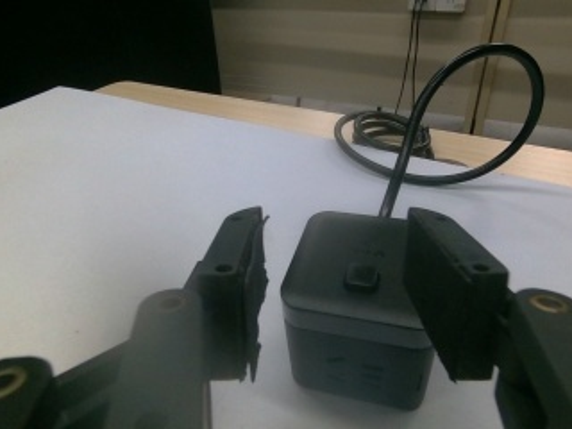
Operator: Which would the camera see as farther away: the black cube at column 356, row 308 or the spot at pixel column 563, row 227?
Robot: Farther: the spot at pixel column 563, row 227
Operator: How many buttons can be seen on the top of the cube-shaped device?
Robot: There is one button on top of it.
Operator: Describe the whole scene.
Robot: A dark, cube-shaped device with a button on top sits on a white surface between the two black jaws of a gripper. A black cable rises from behind it and loops round, with more cable coiled towards the back. Behind the table is a beige wall, with a very dark area at the upper left.
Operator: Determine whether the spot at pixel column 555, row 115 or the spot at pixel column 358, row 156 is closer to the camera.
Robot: The spot at pixel column 358, row 156, I think.
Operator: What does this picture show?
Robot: It shows a gripper's black jaws on either side of a dark cube-shaped device with a cable, on a white tabletop.
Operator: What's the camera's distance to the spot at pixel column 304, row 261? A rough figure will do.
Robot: Around 16 centimeters.
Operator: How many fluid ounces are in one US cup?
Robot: There are 8 US fluid ounces in one US cup.
